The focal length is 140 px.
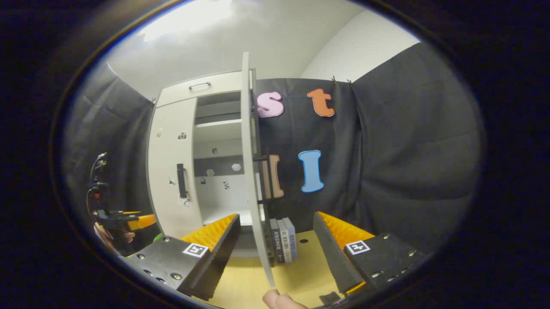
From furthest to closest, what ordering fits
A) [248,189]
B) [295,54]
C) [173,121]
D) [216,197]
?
[295,54] → [216,197] → [173,121] → [248,189]

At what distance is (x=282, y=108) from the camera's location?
37.65 inches

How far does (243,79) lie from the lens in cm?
27.7

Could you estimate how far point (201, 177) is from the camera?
0.767 m

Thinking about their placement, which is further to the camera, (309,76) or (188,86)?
(309,76)

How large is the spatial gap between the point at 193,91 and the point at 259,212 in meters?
0.666

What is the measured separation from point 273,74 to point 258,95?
1774mm

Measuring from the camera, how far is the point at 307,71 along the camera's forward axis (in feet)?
6.583

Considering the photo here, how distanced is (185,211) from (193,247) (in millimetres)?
488

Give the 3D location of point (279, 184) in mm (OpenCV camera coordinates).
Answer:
(21, 204, 905)

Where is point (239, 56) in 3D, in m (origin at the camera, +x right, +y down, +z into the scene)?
(-0.555, -1.752, 1.504)

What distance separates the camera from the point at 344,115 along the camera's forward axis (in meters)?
0.958

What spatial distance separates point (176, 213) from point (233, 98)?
2.113 feet

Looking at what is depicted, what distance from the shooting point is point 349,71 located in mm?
1015

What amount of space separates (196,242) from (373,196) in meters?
1.066

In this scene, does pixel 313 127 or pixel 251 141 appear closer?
pixel 251 141

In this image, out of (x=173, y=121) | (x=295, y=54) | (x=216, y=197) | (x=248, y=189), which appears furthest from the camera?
(x=295, y=54)

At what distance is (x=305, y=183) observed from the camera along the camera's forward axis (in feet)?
2.986

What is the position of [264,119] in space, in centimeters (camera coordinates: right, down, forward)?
(-8.1, -31.1, 94.6)

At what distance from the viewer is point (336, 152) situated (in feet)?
3.056

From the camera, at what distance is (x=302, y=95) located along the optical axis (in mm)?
981

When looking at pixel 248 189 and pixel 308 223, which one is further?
pixel 308 223

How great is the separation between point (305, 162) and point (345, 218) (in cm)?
62.2
